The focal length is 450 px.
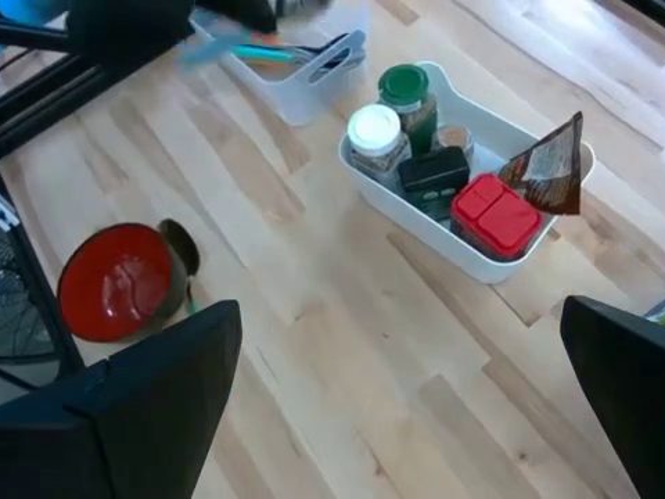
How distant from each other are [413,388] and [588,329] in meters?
0.314

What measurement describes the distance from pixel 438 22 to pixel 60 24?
21.81 inches

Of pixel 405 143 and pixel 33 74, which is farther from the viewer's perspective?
pixel 33 74

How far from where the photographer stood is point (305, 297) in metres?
0.450

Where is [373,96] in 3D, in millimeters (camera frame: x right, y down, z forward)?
(49, -179, 524)

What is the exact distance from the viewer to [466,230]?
0.359 meters

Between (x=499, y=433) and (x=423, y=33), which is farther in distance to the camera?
(x=423, y=33)

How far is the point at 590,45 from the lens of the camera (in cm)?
48.7

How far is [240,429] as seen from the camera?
1.369ft

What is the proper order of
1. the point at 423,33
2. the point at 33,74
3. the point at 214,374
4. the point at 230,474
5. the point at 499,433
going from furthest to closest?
the point at 33,74, the point at 423,33, the point at 230,474, the point at 499,433, the point at 214,374

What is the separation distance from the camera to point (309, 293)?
1.479 feet

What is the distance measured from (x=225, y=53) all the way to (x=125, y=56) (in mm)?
130

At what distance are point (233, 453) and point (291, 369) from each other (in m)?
0.088

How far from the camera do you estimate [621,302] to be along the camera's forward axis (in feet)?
1.253

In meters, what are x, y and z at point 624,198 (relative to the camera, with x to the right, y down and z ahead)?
(0.285, -0.049, 0.416)

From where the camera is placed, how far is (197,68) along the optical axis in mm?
600

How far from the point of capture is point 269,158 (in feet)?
1.713

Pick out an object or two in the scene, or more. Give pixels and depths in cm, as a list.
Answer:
- green-lidded jar [403,86]: 38.3 cm
- brown pouch [549,165]: 36.0 cm
- white-lidded jar [373,132]: 37.1 cm
- red box [496,219]: 34.6 cm
